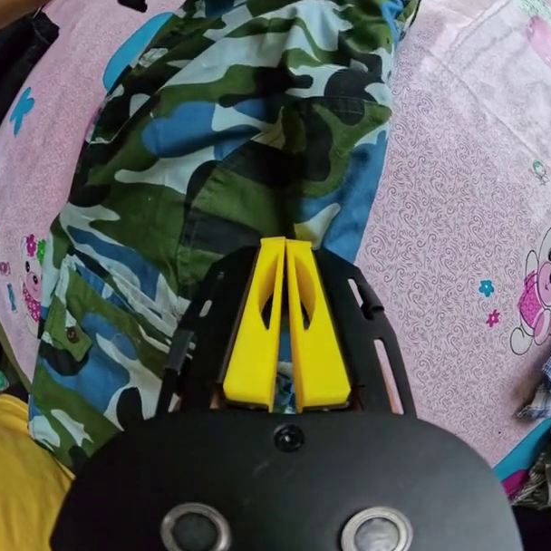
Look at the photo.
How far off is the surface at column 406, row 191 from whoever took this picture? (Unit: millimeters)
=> 166 millimeters.
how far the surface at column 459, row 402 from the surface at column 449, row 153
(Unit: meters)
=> 0.205 meters
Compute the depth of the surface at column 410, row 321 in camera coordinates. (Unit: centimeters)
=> Roughly 17.3 centimeters.
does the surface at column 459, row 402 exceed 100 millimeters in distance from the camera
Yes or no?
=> yes
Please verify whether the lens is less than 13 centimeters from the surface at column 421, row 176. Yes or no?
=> no
